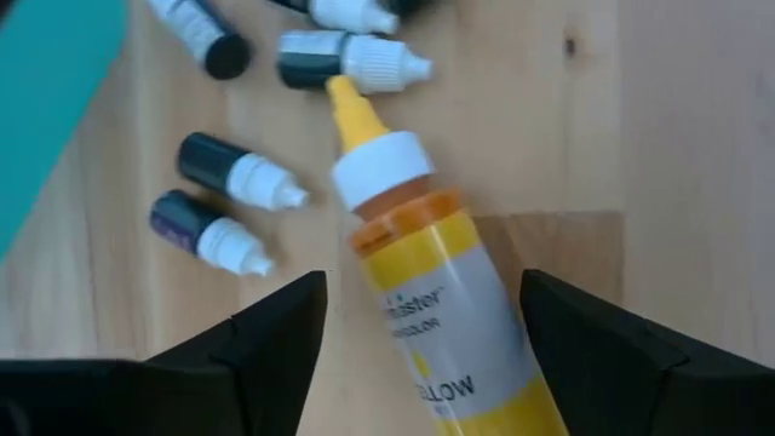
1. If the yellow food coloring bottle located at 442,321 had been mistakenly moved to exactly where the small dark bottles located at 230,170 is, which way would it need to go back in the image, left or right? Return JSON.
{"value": "right"}
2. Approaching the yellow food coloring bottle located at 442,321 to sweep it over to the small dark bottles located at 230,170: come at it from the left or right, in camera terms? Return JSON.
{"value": "right"}
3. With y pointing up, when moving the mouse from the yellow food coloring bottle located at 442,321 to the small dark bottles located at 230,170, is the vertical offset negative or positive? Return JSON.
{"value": "positive"}
